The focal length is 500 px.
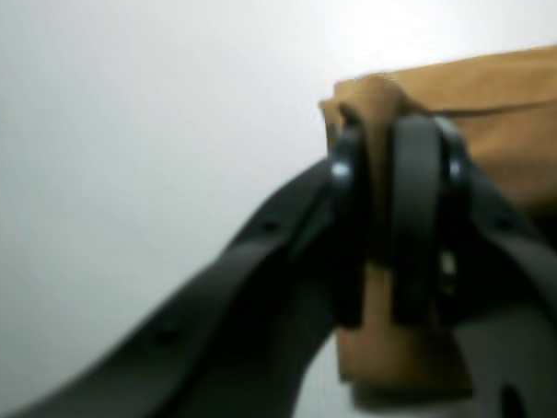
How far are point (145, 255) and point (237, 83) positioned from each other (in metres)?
0.087

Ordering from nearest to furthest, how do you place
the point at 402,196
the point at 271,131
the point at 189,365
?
the point at 189,365 < the point at 402,196 < the point at 271,131

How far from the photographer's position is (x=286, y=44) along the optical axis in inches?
9.07

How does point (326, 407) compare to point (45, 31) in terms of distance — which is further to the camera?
point (45, 31)

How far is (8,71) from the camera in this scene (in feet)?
0.949

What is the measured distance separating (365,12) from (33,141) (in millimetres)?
174

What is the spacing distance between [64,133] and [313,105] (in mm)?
126

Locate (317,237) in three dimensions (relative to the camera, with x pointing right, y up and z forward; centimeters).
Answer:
(0.7, -0.5, 9.1)

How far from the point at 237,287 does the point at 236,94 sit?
175mm

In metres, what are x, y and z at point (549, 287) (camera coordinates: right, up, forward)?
(0.038, -0.011, 0.064)

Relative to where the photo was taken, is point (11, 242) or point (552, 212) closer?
point (552, 212)

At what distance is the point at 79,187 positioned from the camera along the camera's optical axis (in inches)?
10.27

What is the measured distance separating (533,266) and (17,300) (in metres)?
0.250

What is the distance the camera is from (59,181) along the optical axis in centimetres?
26.6

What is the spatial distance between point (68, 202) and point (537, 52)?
8.68 inches

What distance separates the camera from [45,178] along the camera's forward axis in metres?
0.269

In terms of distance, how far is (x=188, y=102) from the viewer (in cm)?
24.5

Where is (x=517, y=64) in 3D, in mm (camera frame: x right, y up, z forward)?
(93, 56, 178)

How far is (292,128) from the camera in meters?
0.223

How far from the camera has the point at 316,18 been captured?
22.6cm

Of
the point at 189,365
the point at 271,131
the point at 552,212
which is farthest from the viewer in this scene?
the point at 271,131

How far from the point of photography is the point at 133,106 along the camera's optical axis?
257 mm

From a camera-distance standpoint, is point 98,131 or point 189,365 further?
point 98,131
